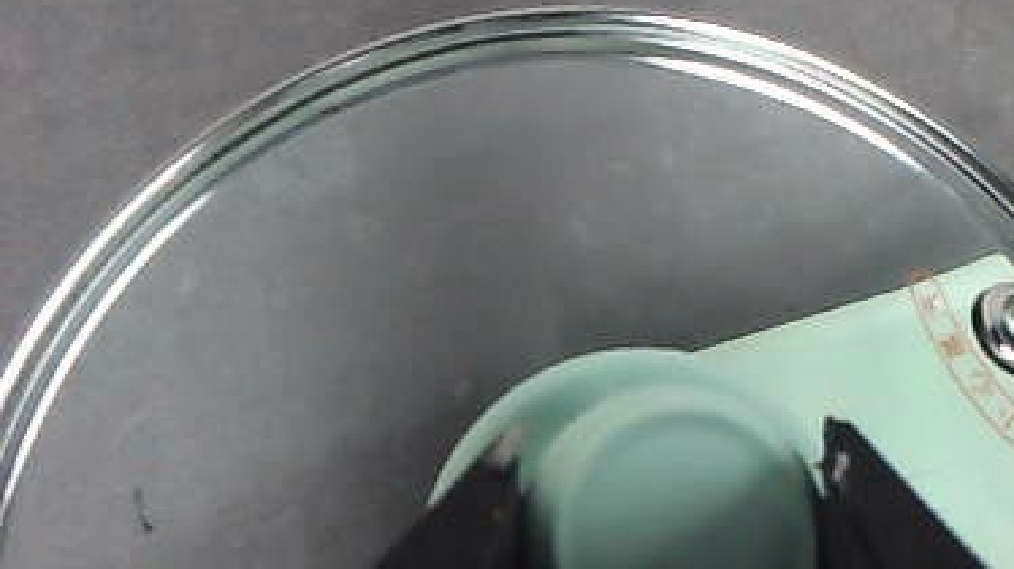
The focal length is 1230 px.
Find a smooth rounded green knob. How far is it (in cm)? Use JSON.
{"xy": [671, 556], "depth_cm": 10.5}
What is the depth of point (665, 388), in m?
0.11
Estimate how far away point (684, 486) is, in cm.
10.7
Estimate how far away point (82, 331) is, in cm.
15.6
